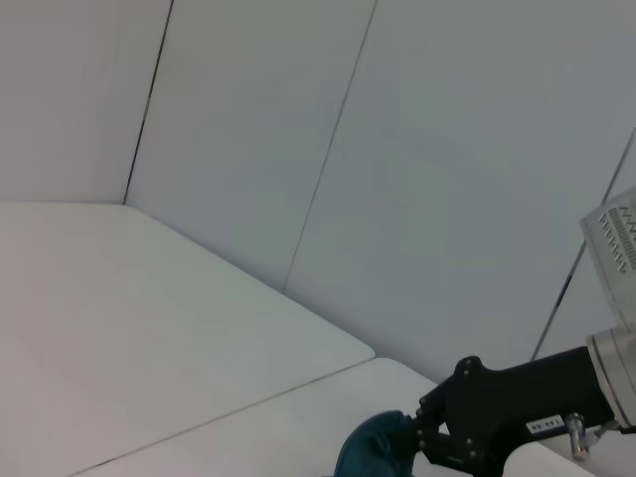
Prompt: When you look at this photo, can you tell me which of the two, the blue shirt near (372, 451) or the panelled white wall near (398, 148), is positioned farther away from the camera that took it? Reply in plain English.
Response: It would be the panelled white wall.

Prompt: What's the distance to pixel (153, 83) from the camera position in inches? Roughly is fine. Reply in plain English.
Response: Looks like 45 inches.

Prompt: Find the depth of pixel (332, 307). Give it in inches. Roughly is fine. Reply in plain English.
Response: 37 inches from the camera.

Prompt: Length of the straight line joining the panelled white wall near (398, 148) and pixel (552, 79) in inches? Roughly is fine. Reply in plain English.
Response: ~9 inches

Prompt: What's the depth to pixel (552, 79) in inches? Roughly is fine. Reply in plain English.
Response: Somewhere near 30 inches.

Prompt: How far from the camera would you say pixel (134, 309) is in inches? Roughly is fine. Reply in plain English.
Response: Estimated at 30 inches.

